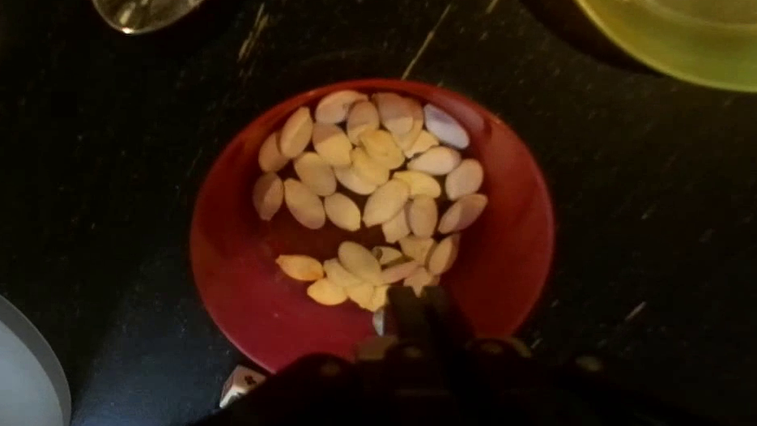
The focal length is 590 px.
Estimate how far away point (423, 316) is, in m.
0.148
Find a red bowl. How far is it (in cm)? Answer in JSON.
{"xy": [266, 310], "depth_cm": 23.3}
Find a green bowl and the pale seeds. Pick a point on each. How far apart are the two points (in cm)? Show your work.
Green bowl: at (699, 51), depth ≈ 19.6 cm
Pale seeds: at (386, 202), depth ≈ 21.9 cm
Gap across the image ≈ 11.1 cm
Depth gap = 21.9 - 19.6 = 2.3 cm
Total distance = √(gap across the image² + depth gap²) = √(11.1² + 2.3²) = 11.3 cm
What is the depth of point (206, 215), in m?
0.211
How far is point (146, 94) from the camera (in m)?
0.215
